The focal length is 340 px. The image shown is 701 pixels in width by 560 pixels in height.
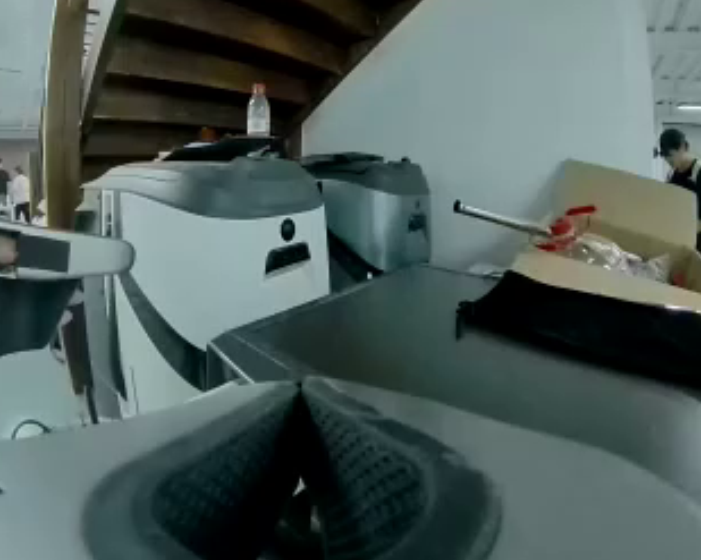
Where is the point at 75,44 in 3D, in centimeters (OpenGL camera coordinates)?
(-114.5, 94.6, -94.0)

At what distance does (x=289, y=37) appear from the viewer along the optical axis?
1299mm

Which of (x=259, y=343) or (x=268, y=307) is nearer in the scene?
(x=259, y=343)

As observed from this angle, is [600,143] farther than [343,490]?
Yes

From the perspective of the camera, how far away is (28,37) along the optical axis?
197.0 cm

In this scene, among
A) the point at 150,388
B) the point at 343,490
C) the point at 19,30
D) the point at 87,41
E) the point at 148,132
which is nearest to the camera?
the point at 343,490

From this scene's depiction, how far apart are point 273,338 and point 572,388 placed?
0.332 m

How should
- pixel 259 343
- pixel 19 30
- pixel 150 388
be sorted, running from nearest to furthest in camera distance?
pixel 259 343 → pixel 150 388 → pixel 19 30

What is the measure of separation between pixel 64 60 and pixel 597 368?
1.846 meters

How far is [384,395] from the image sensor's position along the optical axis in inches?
4.08

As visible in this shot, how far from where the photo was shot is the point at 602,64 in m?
1.065

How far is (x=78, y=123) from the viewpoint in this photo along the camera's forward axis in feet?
3.507

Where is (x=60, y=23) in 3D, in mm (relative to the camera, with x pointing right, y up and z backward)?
(-1206, 1021, -865)

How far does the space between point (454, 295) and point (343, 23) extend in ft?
4.627

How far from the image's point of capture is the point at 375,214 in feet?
3.960

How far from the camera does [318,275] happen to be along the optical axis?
90.7cm

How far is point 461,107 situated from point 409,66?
13.32 inches

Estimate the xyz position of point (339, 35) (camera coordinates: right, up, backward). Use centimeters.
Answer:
(-3.2, 120.8, -142.9)

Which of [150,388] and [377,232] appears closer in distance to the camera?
[150,388]

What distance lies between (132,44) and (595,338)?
1.634m

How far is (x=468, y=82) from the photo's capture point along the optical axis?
1361mm

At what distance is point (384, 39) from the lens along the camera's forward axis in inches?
57.74

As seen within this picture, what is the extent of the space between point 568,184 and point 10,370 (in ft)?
9.679
